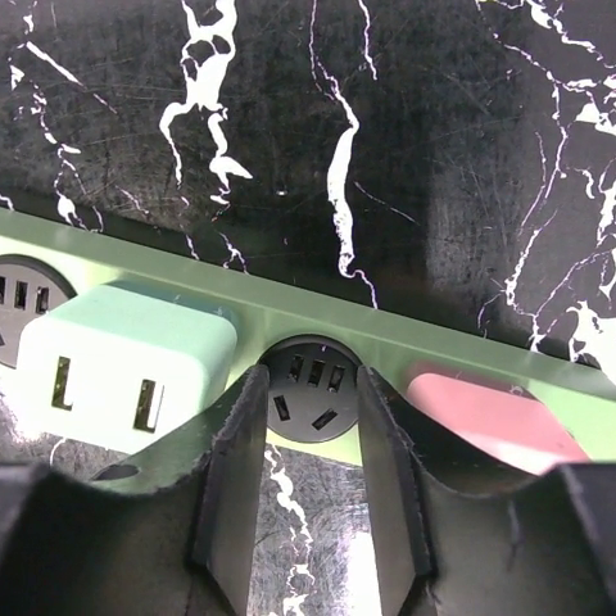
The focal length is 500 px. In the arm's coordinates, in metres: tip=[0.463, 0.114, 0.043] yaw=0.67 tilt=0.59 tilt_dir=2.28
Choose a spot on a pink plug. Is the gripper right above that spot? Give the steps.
Pink plug: pixel (484, 416)
Spot straight below the gripper: (309, 378)
Gap right in the picture: about 0.046 m
Gap up in the picture: about -0.002 m
Picture right, in the arm's axes = (cos(yaw), sin(yaw)) = (cos(0.67), sin(0.67)) = (0.784, 0.621)
Picture up, in the arm's axes = (-sin(yaw), cos(yaw)) = (-0.621, 0.784)
Move = gap right * picture right + gap up * picture up = 0.046 * (0.784, 0.621) + (-0.002) * (-0.621, 0.784) = (0.037, 0.027) m
New position = tip + move = (0.463, 0.114) + (0.037, 0.027) = (0.500, 0.141) m
Distance to move = sqrt(0.037^2 + 0.027^2) = 0.046 m
Lined up (within 0.02 m)? 0.046 >= 0.02, so no
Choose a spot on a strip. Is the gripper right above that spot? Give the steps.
Strip: pixel (324, 312)
Spot straight below the gripper: (309, 378)
Gap right in the picture: about 0.004 m
Gap up in the picture: about 0.018 m
Picture right, in the arm's axes = (cos(yaw), sin(yaw)) = (cos(0.67), sin(0.67)) = (0.784, 0.621)
Picture up, in the arm's axes = (-sin(yaw), cos(yaw)) = (-0.621, 0.784)
Move = gap right * picture right + gap up * picture up = 0.004 * (0.784, 0.621) + 0.018 * (-0.621, 0.784) = (-0.008, 0.017) m
New position = tip + move = (0.463, 0.114) + (-0.008, 0.017) = (0.455, 0.131) m
Distance to move = sqrt((-0.008)^2 + 0.017^2) = 0.019 m
Lined up (within 0.02 m)? 0.019 < 0.02, so yes
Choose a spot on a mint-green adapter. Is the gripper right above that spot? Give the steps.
Mint-green adapter: pixel (132, 366)
Spot straight below the gripper: (309, 378)
Gap right in the picture: about -0.035 m
Gap up in the picture: about 0.022 m
Picture right, in the arm's axes = (cos(yaw), sin(yaw)) = (cos(0.67), sin(0.67)) = (0.784, 0.621)
Picture up, in the arm's axes = (-sin(yaw), cos(yaw)) = (-0.621, 0.784)
Move = gap right * picture right + gap up * picture up = -0.035 * (0.784, 0.621) + 0.022 * (-0.621, 0.784) = (-0.041, -0.004) m
New position = tip + move = (0.463, 0.114) + (-0.041, -0.004) = (0.422, 0.110) m
Distance to move = sqrt((-0.041)^2 + (-0.004)^2) = 0.041 m
Lined up (within 0.02 m)? 0.041 >= 0.02, so no
